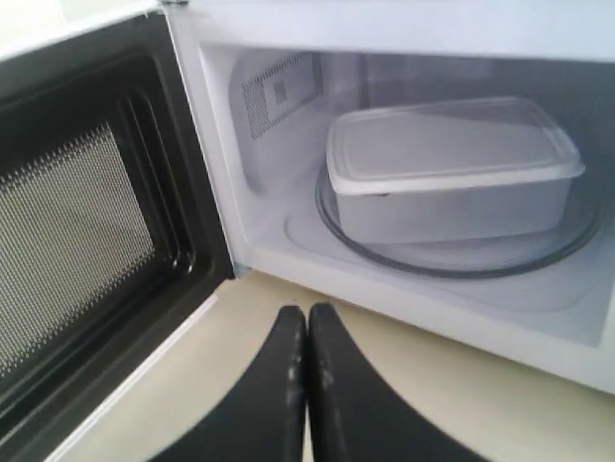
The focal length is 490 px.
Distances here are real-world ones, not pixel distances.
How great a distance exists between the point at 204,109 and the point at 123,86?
63 mm

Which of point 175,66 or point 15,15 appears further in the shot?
point 15,15

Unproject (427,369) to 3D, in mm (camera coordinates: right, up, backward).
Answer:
(89, -102, -370)

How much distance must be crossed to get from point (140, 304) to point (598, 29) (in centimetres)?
35.0

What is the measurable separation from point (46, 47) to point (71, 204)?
10.5 cm

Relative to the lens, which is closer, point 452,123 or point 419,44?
point 419,44

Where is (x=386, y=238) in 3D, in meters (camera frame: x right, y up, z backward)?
(0.064, -0.006, -0.395)

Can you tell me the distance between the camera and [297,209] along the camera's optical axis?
0.475 meters

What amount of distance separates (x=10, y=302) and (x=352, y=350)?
11.65 inches

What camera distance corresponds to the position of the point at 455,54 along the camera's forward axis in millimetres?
246

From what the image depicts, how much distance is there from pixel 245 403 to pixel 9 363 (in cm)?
31.2

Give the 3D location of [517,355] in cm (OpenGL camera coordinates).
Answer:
(14.3, -8.4, -34.1)

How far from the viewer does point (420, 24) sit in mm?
247

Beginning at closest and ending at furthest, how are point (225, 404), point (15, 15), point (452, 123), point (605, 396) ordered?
point (225, 404) < point (605, 396) < point (452, 123) < point (15, 15)

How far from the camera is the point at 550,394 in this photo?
339 millimetres

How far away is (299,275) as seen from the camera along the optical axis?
1.389 feet

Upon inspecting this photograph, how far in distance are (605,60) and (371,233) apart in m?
0.213

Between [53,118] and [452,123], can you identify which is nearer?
[53,118]

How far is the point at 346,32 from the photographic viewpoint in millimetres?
271

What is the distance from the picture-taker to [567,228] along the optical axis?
1.255ft

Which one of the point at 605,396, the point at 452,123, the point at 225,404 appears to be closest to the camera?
the point at 225,404

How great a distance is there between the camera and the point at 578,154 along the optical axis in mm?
346

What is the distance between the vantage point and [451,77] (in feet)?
1.652
